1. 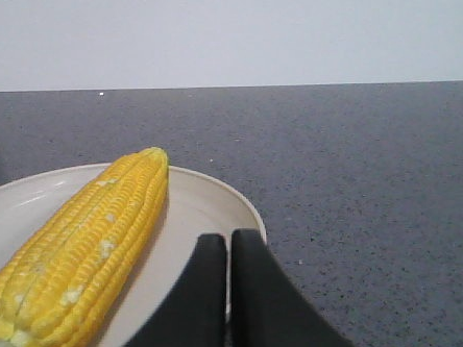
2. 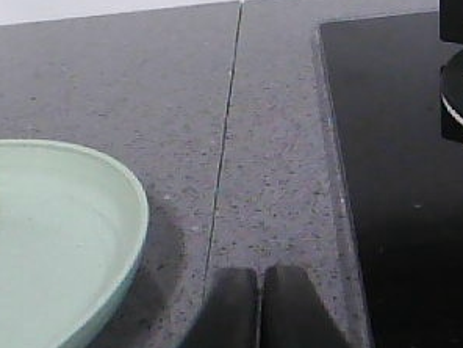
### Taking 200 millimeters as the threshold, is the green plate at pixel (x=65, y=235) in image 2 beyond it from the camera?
Yes.

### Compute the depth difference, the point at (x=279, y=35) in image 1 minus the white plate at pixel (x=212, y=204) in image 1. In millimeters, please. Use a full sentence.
With the white plate at pixel (x=212, y=204) in image 1 set to zero depth, the point at (x=279, y=35) in image 1 sits at 291 millimeters.

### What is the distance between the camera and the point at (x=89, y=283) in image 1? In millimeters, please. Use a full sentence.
The point at (x=89, y=283) in image 1 lies at roughly 244 millimeters from the camera.

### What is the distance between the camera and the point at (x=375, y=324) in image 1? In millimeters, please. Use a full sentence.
The distance between the lens and the point at (x=375, y=324) in image 1 is 258 millimeters.

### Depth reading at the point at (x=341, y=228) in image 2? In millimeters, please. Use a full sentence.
Relative to the camera, the point at (x=341, y=228) in image 2 sits at a depth of 313 millimeters.

